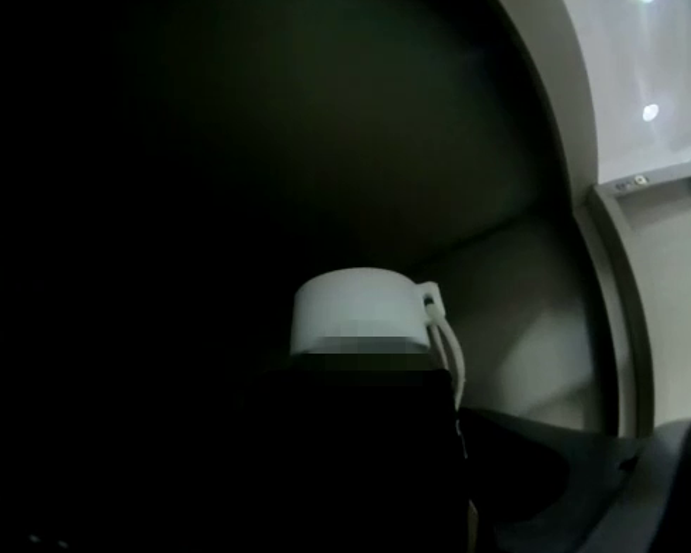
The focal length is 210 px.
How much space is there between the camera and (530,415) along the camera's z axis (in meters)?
0.109

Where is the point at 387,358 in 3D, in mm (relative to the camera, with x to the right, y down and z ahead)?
(20, 39, 96)

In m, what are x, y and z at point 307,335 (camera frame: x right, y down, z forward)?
(-0.020, 0.030, 0.105)

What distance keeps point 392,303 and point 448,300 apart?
0.396 ft

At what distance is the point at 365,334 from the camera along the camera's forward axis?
9.9 cm

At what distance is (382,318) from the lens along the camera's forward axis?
103mm

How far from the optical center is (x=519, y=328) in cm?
13.5

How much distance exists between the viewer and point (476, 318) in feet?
0.558

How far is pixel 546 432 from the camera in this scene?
0.052 m

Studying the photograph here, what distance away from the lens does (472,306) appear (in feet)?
0.577

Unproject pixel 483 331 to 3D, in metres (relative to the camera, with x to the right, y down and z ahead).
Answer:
(0.123, 0.047, 0.162)

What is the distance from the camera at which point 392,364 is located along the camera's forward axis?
9.5 centimetres

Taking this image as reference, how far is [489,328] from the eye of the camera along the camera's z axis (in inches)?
6.22

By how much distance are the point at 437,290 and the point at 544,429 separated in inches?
3.61
